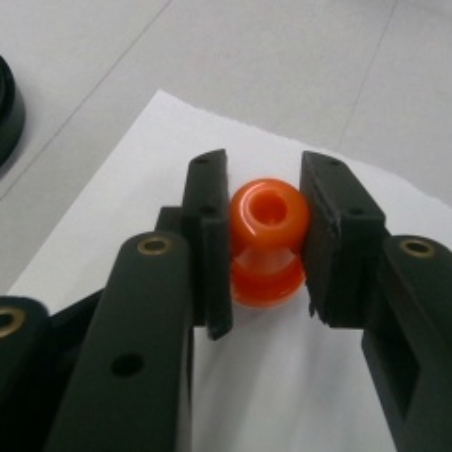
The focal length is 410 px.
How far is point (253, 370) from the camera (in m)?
0.113
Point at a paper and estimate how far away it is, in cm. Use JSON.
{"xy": [283, 388], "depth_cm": 11.1}
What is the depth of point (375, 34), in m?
0.183
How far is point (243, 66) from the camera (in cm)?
16.6
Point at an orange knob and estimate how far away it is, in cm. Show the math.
Location: (270, 215)
Endpoints: (269, 179), (269, 306)
Span in the image = 306 − 179 = 127 px
Physical span ≈ 3.2 cm
Distance = focal length × physical span ÷ span in the image = 410 × 3.2 ÷ 127 = 10.3 cm
